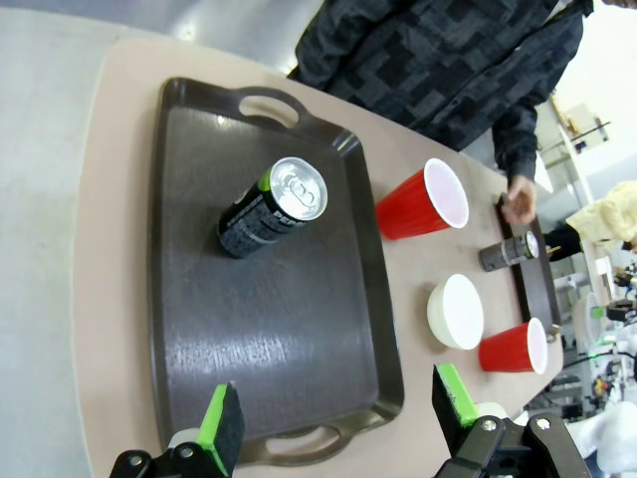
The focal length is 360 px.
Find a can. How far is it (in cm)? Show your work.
Location: (272, 207)
Endpoints: (250, 188), (291, 231)
Span in the image = √((291 - 250)² + (231 - 188)²) = 59 px
Actual span ≈ 4.7 cm
Depth = focal length × actual span / span in the image = 360 × 4.7 / 59 = 28.7 cm
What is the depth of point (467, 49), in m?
0.523
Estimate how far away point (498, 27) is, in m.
0.484
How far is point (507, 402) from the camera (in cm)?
61.5
